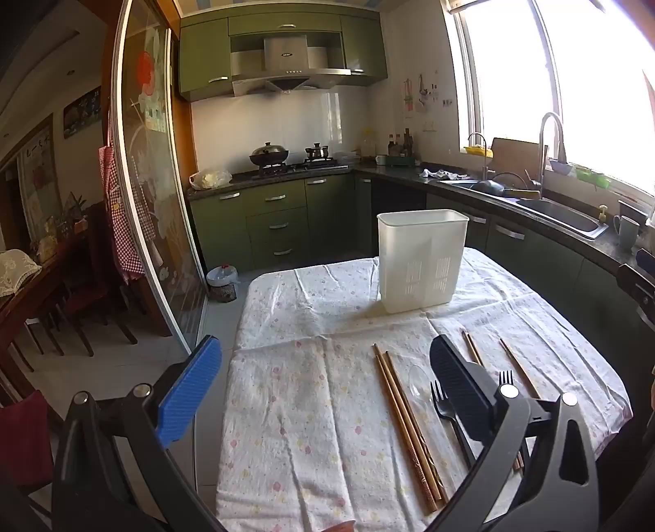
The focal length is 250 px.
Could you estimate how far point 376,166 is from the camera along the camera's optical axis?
1877 mm

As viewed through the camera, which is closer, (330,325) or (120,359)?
(330,325)

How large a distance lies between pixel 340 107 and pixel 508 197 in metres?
1.908

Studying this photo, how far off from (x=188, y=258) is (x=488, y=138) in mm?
2226

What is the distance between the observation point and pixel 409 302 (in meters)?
0.405

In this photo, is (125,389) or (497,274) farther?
(125,389)

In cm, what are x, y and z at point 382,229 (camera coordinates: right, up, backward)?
(8.4, 5.7, -36.3)

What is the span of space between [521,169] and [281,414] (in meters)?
1.447

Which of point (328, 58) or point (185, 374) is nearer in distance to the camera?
point (185, 374)

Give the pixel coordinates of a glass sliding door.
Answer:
[156,197]

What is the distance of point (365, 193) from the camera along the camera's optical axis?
5.829 feet

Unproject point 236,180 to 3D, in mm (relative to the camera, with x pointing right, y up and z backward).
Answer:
(-703, 697, -1830)

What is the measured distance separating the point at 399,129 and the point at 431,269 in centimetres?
199.9

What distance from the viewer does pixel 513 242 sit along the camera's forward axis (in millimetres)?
684

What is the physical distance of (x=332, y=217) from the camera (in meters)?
2.003

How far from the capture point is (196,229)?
5.574ft

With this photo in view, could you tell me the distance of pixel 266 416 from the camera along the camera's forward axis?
0.257 metres

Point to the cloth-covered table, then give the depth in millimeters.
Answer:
(311,393), 285 millimeters

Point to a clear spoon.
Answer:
(418, 381)

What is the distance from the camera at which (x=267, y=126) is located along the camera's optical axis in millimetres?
2005

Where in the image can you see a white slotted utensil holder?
(422, 262)
